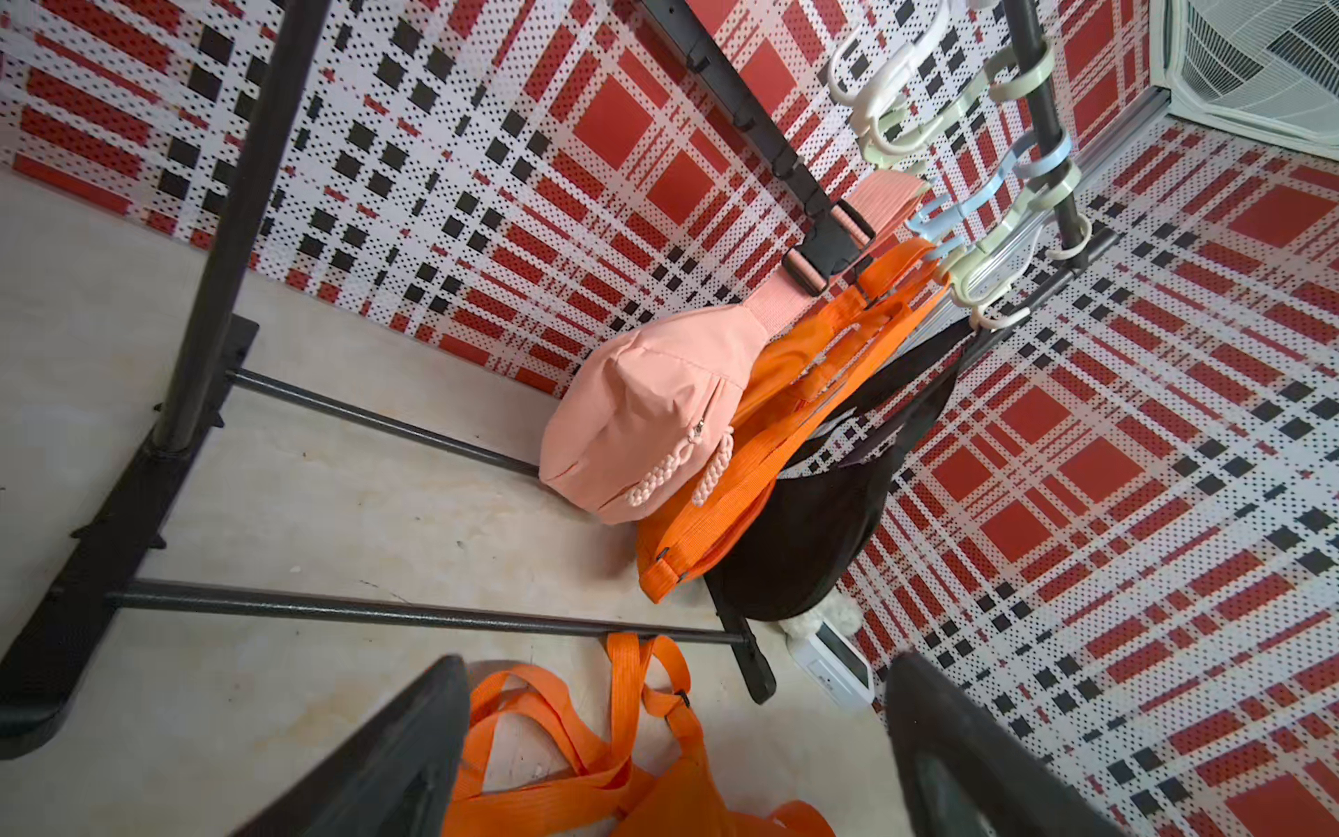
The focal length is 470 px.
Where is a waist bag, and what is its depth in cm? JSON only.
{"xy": [685, 536], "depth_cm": 46.8}
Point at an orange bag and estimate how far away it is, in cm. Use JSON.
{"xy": [671, 806], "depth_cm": 36.6}
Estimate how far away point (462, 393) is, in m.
0.580
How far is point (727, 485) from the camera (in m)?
0.474
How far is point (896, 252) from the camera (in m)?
0.433
